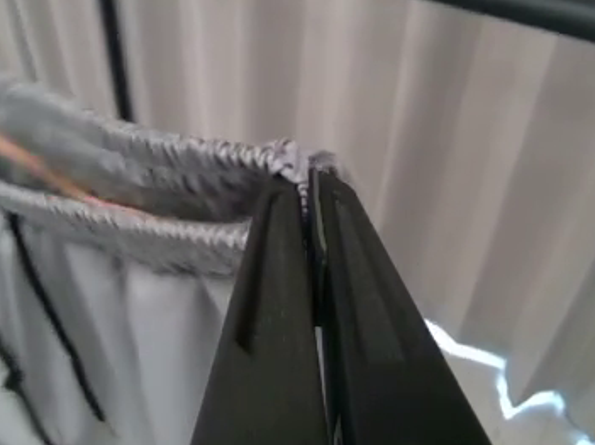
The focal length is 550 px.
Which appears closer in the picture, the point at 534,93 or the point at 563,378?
the point at 534,93

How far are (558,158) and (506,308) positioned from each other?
0.43 meters

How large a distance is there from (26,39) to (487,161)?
1.52 metres

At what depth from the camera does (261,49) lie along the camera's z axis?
1291 mm

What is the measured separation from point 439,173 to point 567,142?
28.4 centimetres

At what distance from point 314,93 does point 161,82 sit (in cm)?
53.1

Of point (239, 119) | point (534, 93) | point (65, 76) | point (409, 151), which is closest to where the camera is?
point (534, 93)

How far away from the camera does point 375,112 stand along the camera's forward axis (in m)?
1.25

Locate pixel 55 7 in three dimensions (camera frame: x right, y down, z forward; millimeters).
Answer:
(-757, -673, 1620)

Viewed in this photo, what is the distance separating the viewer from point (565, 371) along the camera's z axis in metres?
1.25

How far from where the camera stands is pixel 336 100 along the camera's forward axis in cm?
129.5

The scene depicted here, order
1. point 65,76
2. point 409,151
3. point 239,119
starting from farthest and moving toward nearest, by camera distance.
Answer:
point 65,76, point 239,119, point 409,151

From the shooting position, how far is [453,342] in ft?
4.75

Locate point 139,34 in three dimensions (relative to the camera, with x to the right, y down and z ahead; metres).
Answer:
(-0.449, -0.536, 1.500)

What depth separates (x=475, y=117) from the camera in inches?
44.26

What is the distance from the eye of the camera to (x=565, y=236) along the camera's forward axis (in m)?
1.13

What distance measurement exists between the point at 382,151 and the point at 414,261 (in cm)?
30.5

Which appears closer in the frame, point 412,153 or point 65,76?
point 412,153

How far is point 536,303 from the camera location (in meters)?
1.25

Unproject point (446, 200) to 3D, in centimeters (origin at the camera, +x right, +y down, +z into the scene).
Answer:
(33.9, -5.3, 127.9)

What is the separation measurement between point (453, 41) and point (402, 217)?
1.436 feet

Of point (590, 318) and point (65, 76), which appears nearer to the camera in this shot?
point (590, 318)

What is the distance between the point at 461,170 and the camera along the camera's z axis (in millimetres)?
1217
